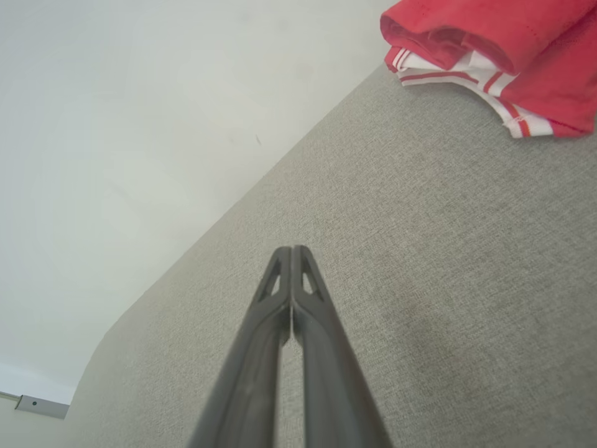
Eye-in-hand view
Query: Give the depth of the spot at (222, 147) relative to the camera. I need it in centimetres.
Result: Approximately 56.0 centimetres.
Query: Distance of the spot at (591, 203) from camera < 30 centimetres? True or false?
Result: True.
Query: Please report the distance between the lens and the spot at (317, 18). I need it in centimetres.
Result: Approximately 47.6 centimetres.
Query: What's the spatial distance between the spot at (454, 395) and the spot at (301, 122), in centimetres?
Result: Approximately 49.5 centimetres.
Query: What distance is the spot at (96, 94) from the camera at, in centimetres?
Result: Approximately 50.0 centimetres.
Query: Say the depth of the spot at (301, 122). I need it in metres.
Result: Approximately 0.551 metres.
